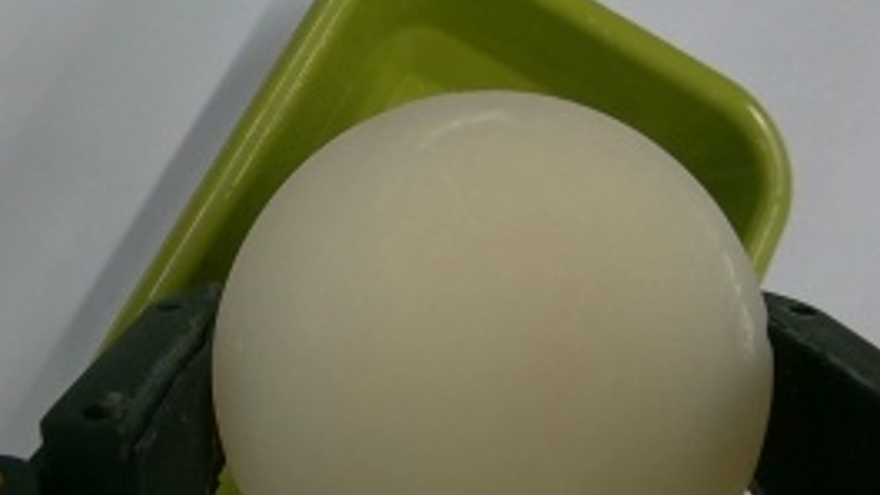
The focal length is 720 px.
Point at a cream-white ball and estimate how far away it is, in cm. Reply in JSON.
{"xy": [496, 360], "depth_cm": 7.5}
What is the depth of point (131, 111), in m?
0.15
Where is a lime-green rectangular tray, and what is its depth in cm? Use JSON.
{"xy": [440, 14], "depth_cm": 13.9}
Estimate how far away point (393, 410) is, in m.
0.08
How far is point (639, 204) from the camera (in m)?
0.08
